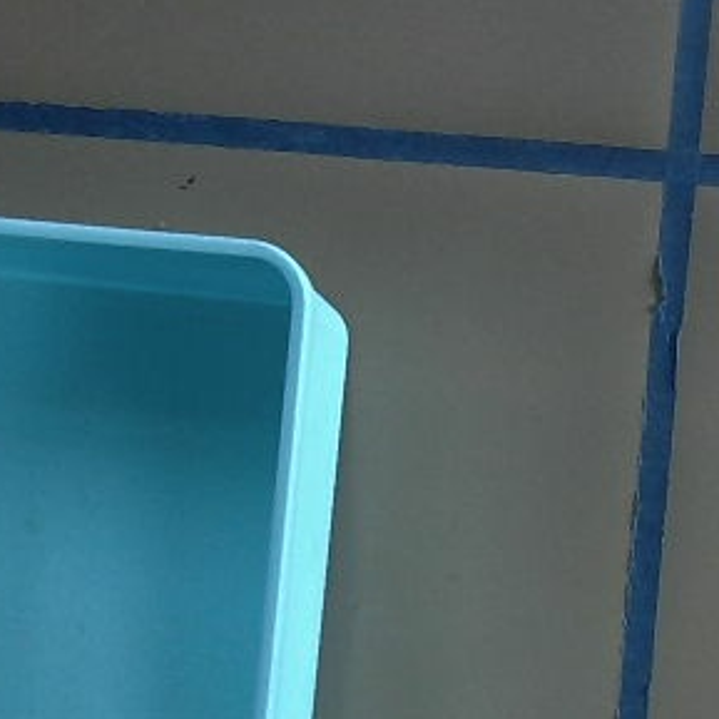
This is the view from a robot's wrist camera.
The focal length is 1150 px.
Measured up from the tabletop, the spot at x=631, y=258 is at 0.0 cm.
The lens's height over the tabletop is 37.9 cm.
